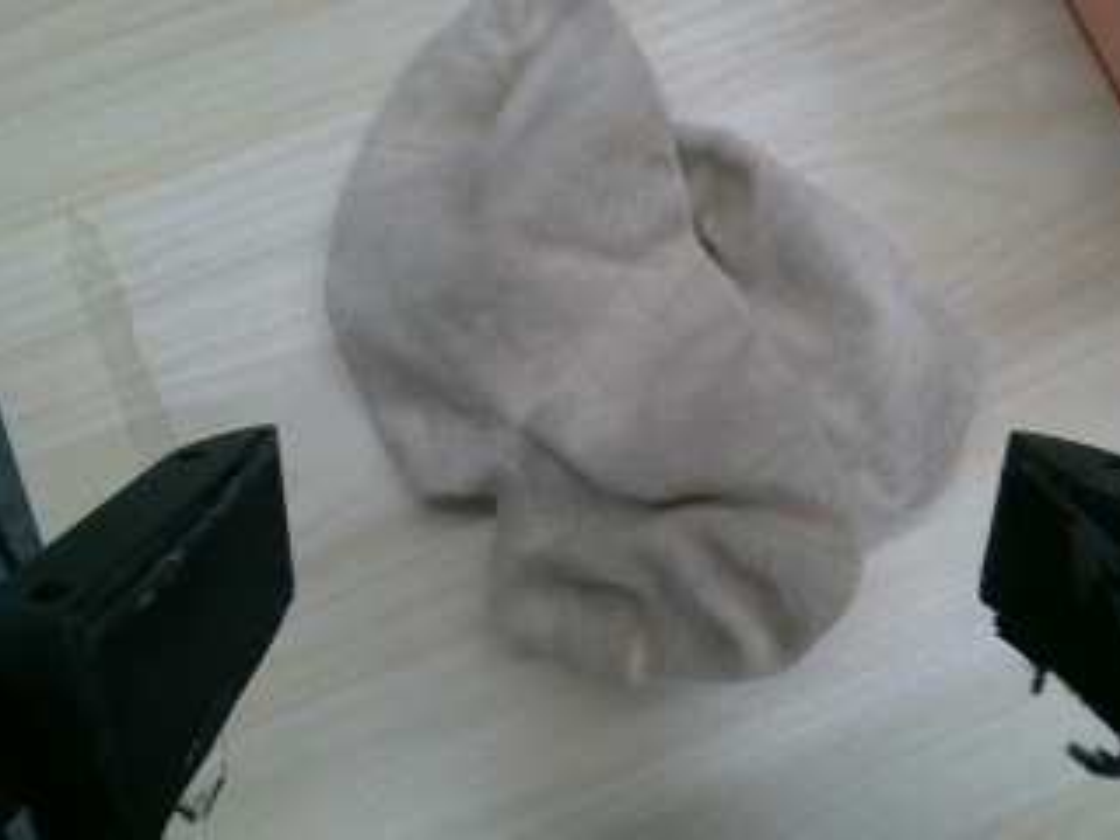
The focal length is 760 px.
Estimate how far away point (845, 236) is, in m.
0.182
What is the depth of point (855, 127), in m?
0.186
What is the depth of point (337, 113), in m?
0.185
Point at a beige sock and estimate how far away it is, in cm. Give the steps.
Location: (649, 400)
Edges: (359, 150), (859, 578)
Size in pixels = sqrt((859 - 359)^2 + (578 - 150)^2) = 658 px
Physical size: about 15.4 cm
Distance = focal length * physical size / size in pixels = 760 * 15.4 / 658 = 17.8 cm
